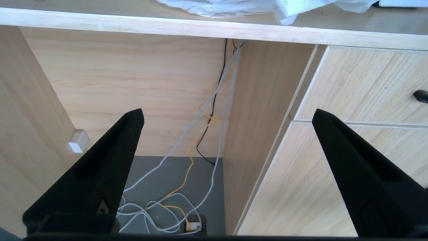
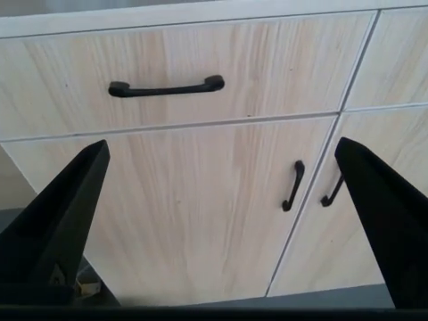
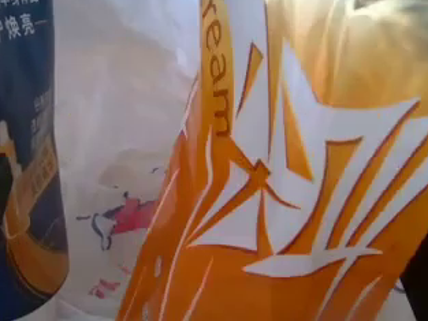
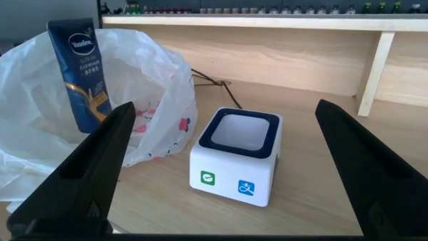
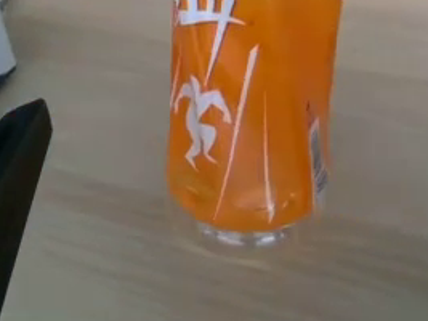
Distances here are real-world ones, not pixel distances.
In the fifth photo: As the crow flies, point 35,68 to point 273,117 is 25.2cm.
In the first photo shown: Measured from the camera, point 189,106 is 98.1cm away.
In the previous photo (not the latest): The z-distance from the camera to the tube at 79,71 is 34.2cm.
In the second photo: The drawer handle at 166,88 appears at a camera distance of 31.1cm.
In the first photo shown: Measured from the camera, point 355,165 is 9.9cm away.
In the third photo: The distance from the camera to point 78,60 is 23.7cm.
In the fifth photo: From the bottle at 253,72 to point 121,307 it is 12.9cm.
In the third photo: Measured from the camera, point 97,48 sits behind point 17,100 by 10.2cm.
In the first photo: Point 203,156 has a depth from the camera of 123.3cm.
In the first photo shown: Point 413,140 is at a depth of 38.3cm.
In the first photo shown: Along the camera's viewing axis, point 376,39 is 24.6cm out.
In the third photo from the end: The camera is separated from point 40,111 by 15.0cm.
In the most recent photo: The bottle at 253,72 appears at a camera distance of 17.3cm.
